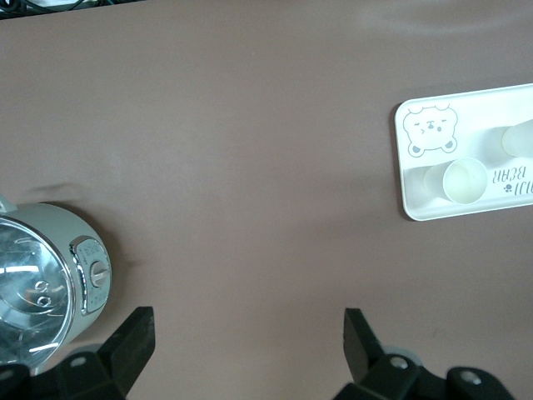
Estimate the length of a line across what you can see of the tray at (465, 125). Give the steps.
Real span ~ 22.1 cm
Opposite edges: (461, 93), (476, 212)
Apparent span = sqrt((476 - 461)**2 + (212 - 93)**2) = 120 px
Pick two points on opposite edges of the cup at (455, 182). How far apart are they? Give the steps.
Real span ~ 6.9 cm
Opposite edges: (455, 160), (455, 202)
Apparent span = 202 - 160 = 42 px
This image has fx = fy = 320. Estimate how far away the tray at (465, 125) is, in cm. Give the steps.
Distance = focal length * real span / apparent span = 320 * 22.1 / 120 = 58.9 cm
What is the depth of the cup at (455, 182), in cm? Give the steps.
Distance = focal length * real span / apparent span = 320 * 6.9 / 42 = 52.6 cm
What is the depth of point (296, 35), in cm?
56.9
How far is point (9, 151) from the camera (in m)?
0.568
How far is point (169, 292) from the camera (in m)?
0.601
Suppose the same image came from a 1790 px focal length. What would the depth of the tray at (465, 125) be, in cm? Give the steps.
Distance = focal length * real span / apparent span = 1790 * 22.1 / 120 = 329.7 cm
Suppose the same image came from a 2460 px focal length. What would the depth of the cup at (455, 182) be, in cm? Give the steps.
Distance = focal length * real span / apparent span = 2460 * 6.9 / 42 = 404.1 cm
